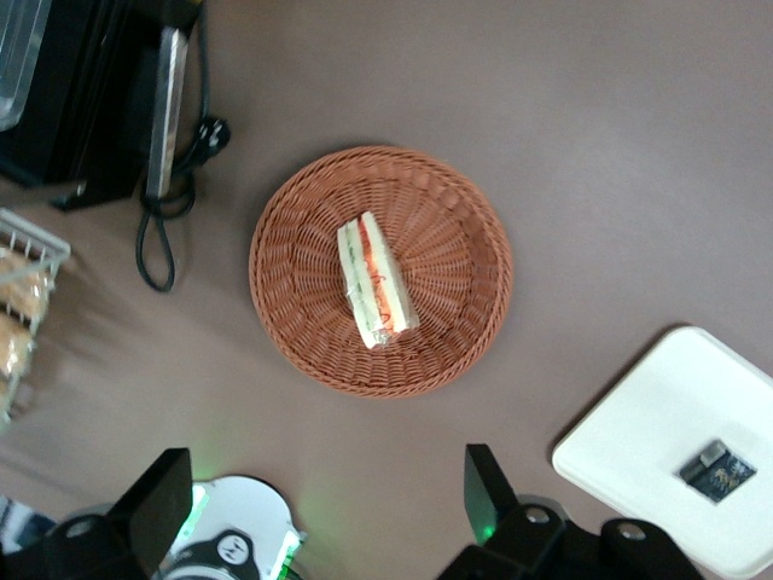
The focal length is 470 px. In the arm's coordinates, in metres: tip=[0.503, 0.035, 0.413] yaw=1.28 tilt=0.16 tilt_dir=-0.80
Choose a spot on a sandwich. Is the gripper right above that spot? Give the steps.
Sandwich: pixel (375, 280)
Spot straight below the gripper: (403, 238)
Offset right in the image ≈ -0.027 m
Offset up in the image ≈ -0.032 m
Image right, in the arm's axes = (cos(yaw), sin(yaw)) = (cos(1.28), sin(1.28)) = (0.287, 0.958)
Image up, in the arm's axes = (-sin(yaw), cos(yaw)) = (-0.958, 0.287)
Move = offset right × image right + offset up × image up = -0.027 × (0.287, 0.958) + (-0.032) × (-0.958, 0.287) = (0.023, -0.035) m
New position = tip + move = (0.503, 0.035) + (0.023, -0.035) = (0.526, 0.000) m
Distance to move = √(0.023² + (-0.035)²) = 0.042 m
Lined up (within 0.02 m)? 0.042 ≥ 0.02, so no
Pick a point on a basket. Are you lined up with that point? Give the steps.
Basket: pixel (290, 314)
Spot straight below the gripper: (403, 238)
Offset right in the image ≈ -0.139 m
Offset up in the image ≈ -0.094 m
Image right, in the arm's axes = (cos(yaw), sin(yaw)) = (cos(1.28), sin(1.28)) = (0.287, 0.958)
Image up, in the arm's axes = (-sin(yaw), cos(yaw)) = (-0.958, 0.287)
Move = offset right × image right + offset up × image up = -0.139 × (0.287, 0.958) + (-0.094) × (-0.958, 0.287) = (0.050, -0.160) m
New position = tip + move = (0.503, 0.035) + (0.050, -0.160) = (0.553, -0.125) m
Distance to move = √(0.050² + (-0.160)²) = 0.168 m
Lined up (within 0.02 m)? 0.168 ≥ 0.02, so no
